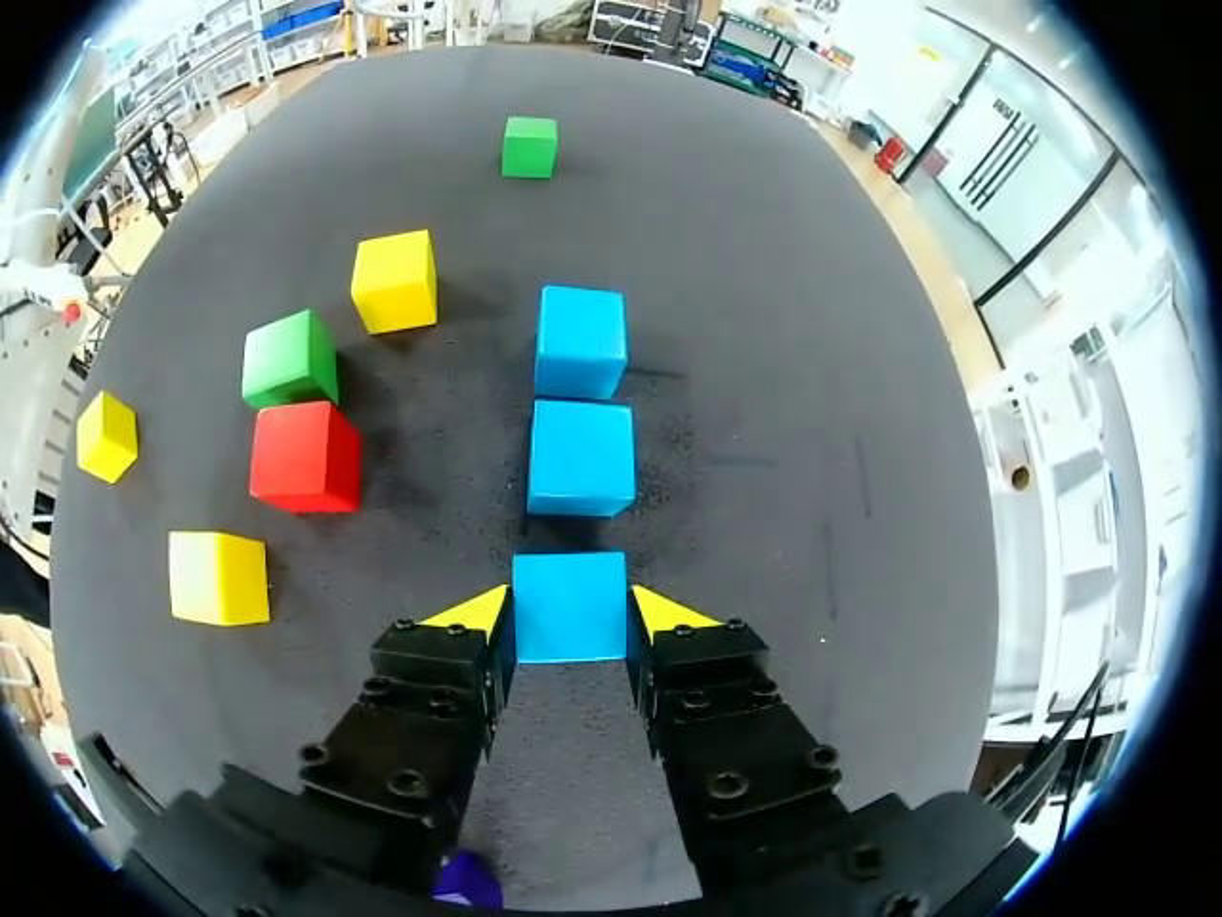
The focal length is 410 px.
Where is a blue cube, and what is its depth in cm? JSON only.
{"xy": [583, 323], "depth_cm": 13.2}
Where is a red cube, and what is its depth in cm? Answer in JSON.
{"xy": [308, 447], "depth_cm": 10.2}
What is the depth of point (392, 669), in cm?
6.1
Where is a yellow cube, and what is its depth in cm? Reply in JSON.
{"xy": [392, 272], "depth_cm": 13.0}
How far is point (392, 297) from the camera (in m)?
0.13
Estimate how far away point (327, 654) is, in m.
0.11
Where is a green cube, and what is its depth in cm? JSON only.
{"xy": [291, 352], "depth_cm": 11.2}
